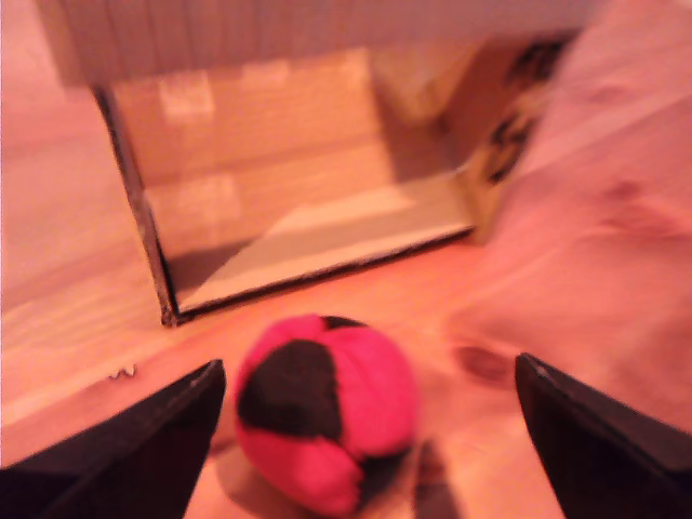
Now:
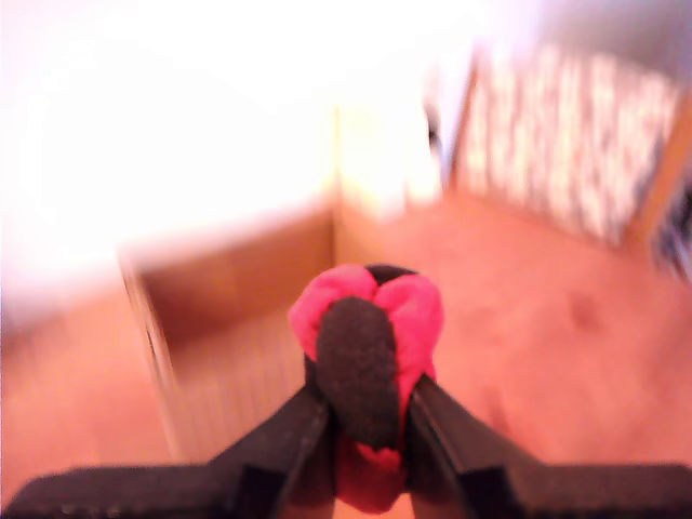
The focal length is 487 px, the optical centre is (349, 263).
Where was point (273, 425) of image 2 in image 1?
on the gripper
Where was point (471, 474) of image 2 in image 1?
on the gripper
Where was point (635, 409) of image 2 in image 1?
out of view
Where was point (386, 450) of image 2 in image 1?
moved
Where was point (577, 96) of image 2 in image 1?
out of view
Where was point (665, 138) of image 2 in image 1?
out of view
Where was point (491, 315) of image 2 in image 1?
[628, 91]
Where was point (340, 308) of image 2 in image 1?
moved
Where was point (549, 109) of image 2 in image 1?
out of view
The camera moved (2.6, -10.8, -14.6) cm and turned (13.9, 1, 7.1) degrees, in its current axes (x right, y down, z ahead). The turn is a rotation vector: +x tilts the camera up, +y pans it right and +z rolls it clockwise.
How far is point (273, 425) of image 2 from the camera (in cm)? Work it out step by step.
Match in image 1: it moves with the camera, so can't triangulate
Depth by eye ≈ 9.1 cm
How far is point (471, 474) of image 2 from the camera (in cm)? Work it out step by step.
Match in image 1: it moves with the camera, so can't triangulate
Depth by eye ≈ 6.7 cm
